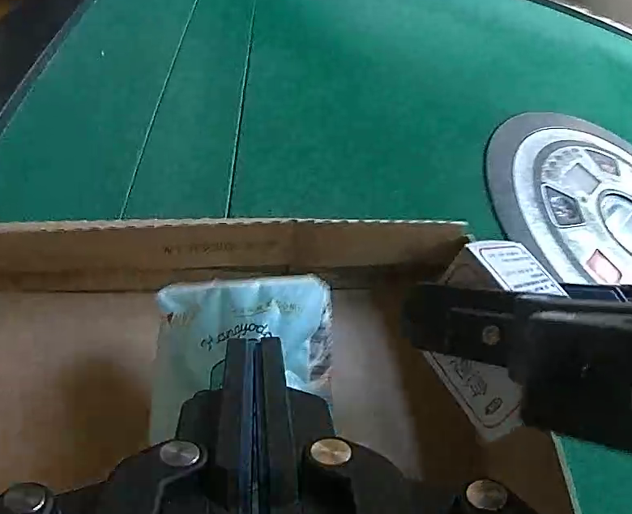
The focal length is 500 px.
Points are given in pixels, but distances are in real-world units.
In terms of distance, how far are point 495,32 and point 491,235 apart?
283mm

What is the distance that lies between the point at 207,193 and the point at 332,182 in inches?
2.53

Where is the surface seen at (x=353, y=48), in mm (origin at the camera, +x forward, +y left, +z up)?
(346, -31, 153)

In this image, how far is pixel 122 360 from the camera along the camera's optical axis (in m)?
0.17

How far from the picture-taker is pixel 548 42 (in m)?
0.45

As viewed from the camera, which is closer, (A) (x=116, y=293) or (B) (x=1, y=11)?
(A) (x=116, y=293)

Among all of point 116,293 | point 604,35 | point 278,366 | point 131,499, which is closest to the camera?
point 131,499

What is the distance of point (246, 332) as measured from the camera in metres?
0.14

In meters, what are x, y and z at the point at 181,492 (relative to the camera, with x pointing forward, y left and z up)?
(0.074, 0.021, -0.039)

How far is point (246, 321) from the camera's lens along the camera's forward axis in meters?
0.14

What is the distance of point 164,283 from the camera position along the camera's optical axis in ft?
0.61

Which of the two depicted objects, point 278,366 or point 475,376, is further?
point 475,376

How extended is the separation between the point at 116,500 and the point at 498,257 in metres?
0.12

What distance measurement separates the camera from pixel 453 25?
0.42 metres

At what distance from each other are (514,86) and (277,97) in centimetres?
20.4

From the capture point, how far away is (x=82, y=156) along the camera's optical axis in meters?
0.23

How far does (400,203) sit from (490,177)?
0.229 feet

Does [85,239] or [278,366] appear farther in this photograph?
[85,239]

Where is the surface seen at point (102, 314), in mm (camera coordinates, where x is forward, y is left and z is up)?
(177, 81, -23)

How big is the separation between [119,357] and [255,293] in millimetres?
66

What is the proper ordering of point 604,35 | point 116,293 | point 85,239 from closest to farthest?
point 85,239
point 116,293
point 604,35

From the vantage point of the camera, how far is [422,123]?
0.30 meters

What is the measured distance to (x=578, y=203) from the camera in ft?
0.94
